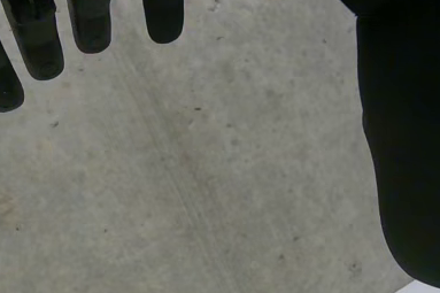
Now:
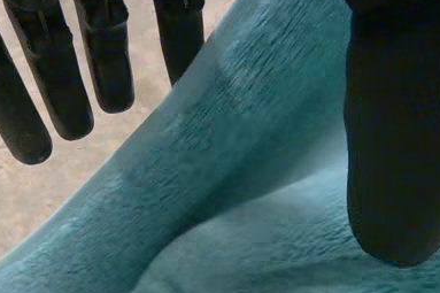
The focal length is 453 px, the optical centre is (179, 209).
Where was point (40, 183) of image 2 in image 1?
out of view
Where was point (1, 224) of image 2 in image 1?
out of view
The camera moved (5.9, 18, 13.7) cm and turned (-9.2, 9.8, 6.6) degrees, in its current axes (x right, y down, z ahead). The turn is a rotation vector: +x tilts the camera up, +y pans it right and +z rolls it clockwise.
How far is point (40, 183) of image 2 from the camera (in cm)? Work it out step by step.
Match in image 1: out of view, so can't triangulate
Depth by eye ≈ 56.2 cm
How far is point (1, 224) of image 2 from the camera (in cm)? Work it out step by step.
Match in image 1: out of view, so can't triangulate
Depth by eye ≈ 54.6 cm
